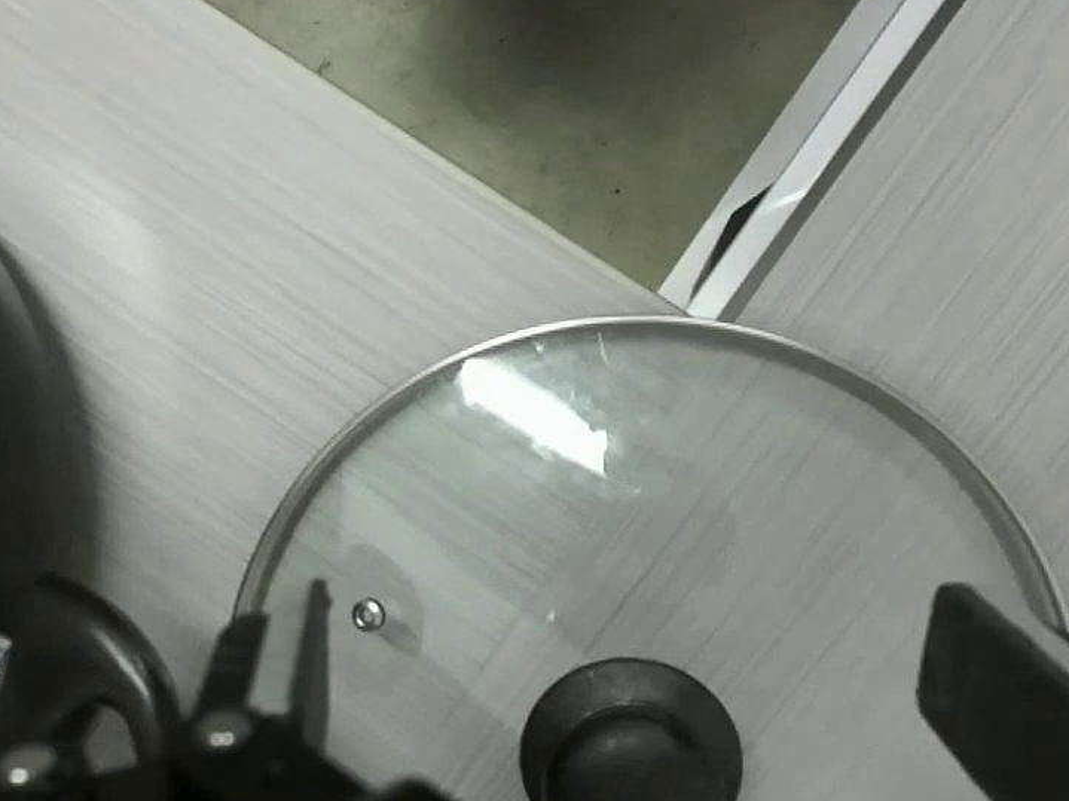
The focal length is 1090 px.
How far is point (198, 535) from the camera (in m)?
0.34
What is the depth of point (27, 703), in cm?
24.6
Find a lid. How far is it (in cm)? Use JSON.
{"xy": [712, 497], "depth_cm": 31.3}
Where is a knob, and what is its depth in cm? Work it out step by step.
Location: (638, 764)
Opposite edges: (519, 759), (742, 755)
Apparent span = √((742 − 519)² + (759 − 755)²) = 223 px
Actual span ≈ 5.8 cm
Depth = focal length × actual span ÷ apparent span = 1090 × 5.8 ÷ 223 = 28.3 cm
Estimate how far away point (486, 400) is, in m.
0.32
